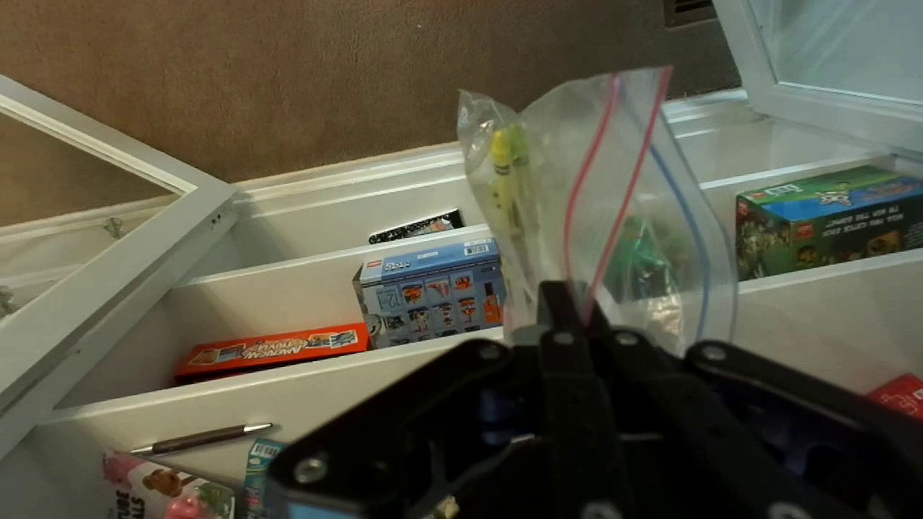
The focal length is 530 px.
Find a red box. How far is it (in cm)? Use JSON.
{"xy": [278, 352], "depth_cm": 76.2}
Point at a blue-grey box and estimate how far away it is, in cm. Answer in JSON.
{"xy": [433, 296], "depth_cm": 72.6}
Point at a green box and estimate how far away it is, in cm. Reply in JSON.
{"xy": [830, 227], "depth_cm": 65.3}
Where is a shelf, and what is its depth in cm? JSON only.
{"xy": [252, 305], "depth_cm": 78.7}
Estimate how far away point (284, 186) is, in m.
1.07
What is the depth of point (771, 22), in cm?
93.9
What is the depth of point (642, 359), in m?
0.12
